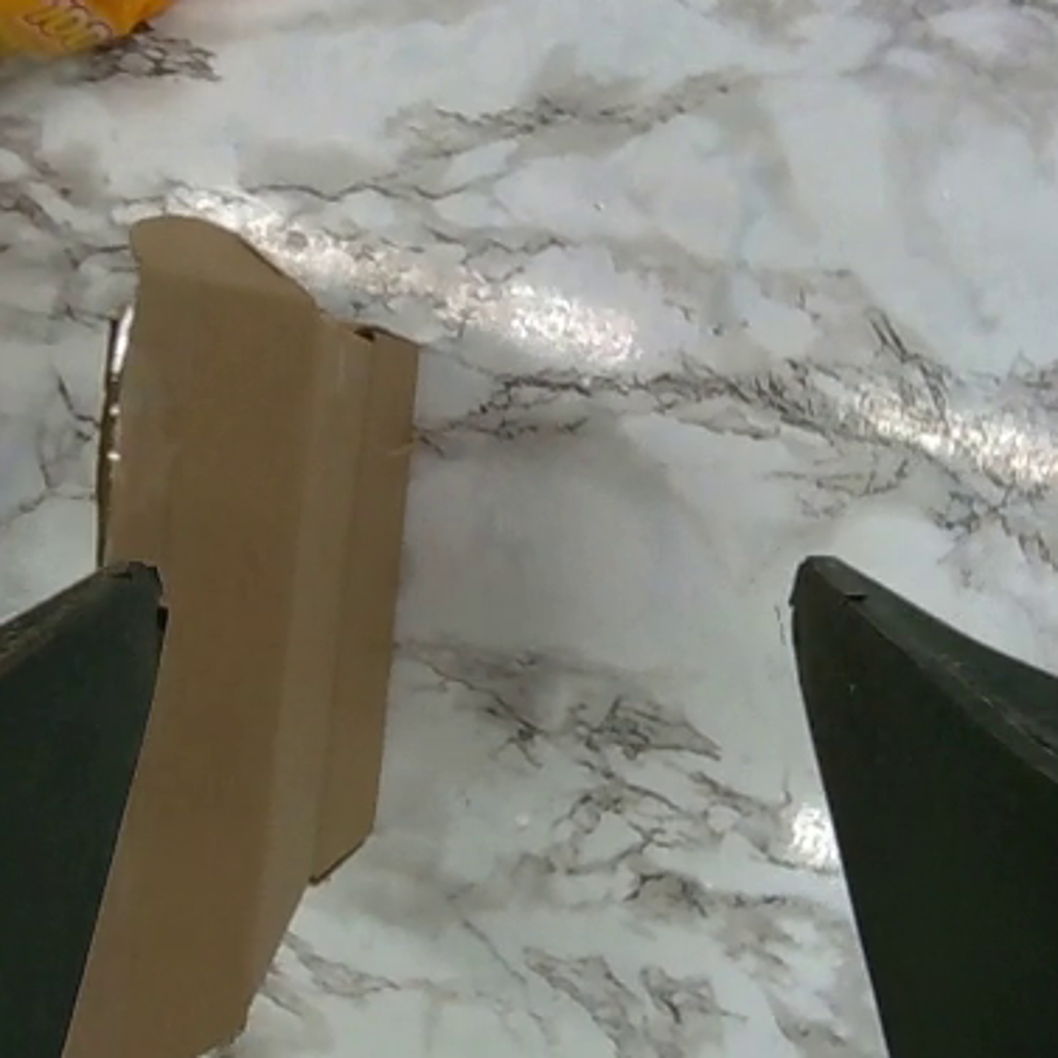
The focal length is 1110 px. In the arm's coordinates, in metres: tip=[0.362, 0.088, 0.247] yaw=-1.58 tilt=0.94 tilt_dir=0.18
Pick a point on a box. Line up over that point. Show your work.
Box: pixel (259, 416)
Going straight down, the gripper lands at: (677, 526)
Error right in the image: about -0.079 m
Error up in the image: about 0.031 m
Image right, in the arm's axes = (cos(yaw), sin(yaw)) = (cos(-1.58), sin(-1.58)) = (-0.009, -1.000)
Image up, in the arm's axes = (-sin(yaw), cos(yaw)) = (1.000, -0.009)
Move = error right * image right + error up * image up = -0.079 * (-0.009, -1.000) + 0.031 * (1.000, -0.009) = (0.032, 0.079) m
New position = tip + move = (0.362, 0.088) + (0.032, 0.079) = (0.394, 0.167) m
Length of the move = sqrt(0.032^2 + 0.079^2) = 0.085 m
Lined up before moving (within 0.02 m)? 0.085 >= 0.02, so no
